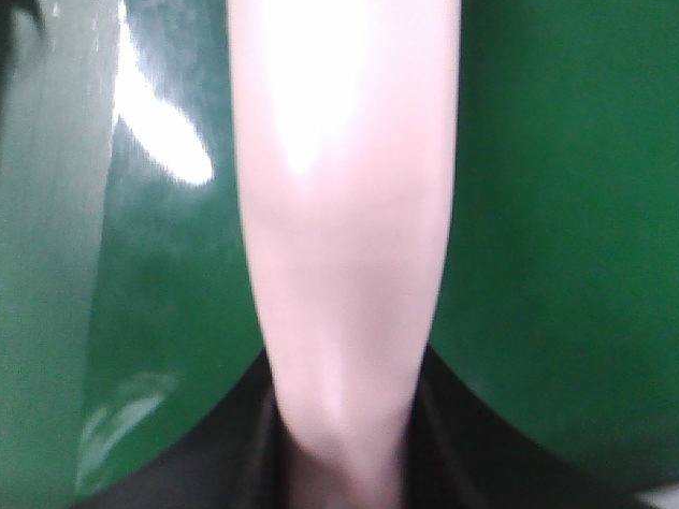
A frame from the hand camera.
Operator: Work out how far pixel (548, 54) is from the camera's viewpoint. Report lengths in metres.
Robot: 0.219 metres
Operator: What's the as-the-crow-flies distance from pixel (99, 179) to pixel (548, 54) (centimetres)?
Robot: 19.3 centimetres
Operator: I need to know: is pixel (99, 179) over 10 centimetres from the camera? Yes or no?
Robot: Yes
